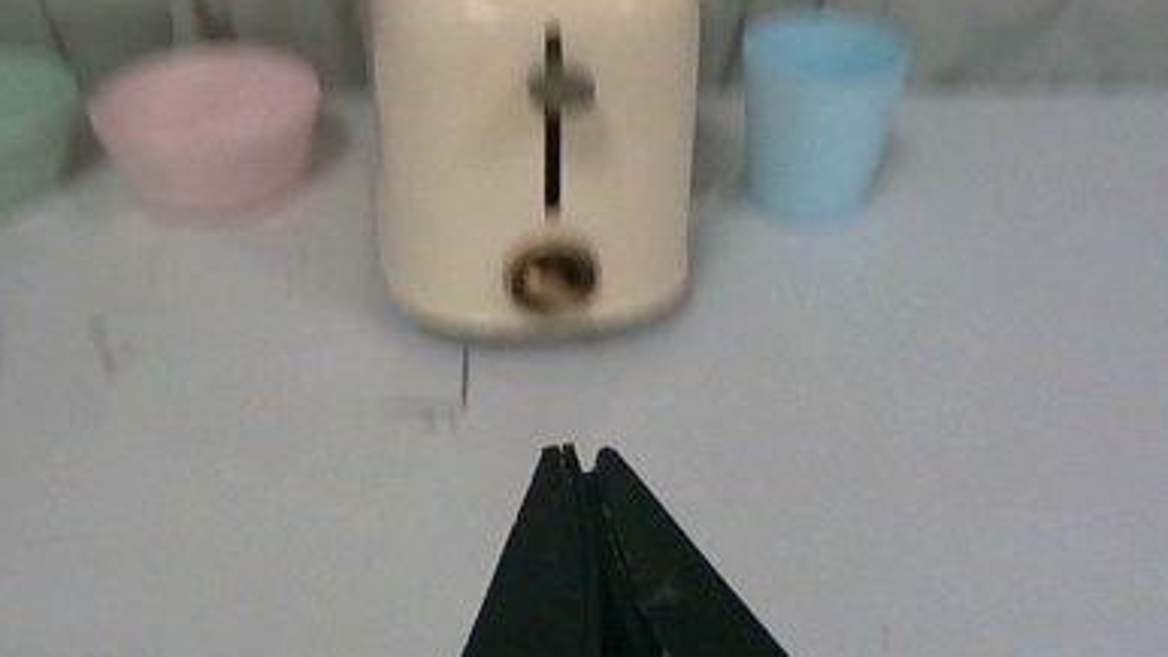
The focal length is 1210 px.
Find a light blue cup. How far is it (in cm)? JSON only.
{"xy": [800, 165], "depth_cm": 57.2}
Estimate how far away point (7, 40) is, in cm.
68.5
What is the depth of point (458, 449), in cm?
46.1
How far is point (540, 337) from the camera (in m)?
0.517
